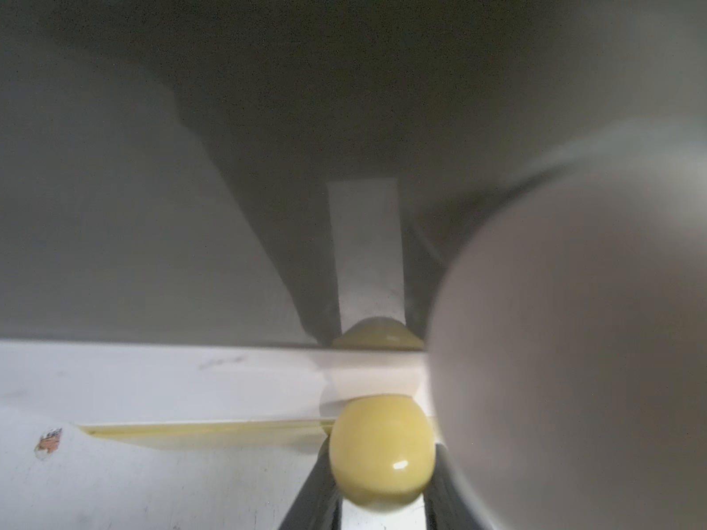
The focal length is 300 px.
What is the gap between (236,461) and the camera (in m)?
0.16

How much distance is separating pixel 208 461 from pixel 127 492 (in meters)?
0.04

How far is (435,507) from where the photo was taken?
62 millimetres

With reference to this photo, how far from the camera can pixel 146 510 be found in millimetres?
146

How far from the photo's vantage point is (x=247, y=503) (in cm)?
15.2

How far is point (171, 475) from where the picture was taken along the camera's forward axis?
154mm

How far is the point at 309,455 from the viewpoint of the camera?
0.17 m

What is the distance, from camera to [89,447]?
0.16 m

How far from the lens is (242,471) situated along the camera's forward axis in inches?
6.24

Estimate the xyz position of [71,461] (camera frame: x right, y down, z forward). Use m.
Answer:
(-0.142, 0.093, 0.152)

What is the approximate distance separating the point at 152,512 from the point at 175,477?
0.01m

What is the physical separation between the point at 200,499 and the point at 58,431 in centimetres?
8.0

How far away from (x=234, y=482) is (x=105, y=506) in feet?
0.19

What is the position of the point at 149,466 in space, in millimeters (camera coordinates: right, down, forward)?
(-107, 99, 155)

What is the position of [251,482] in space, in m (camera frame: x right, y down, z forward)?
(-0.055, 0.110, 0.157)

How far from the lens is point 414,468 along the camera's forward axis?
0.08 meters
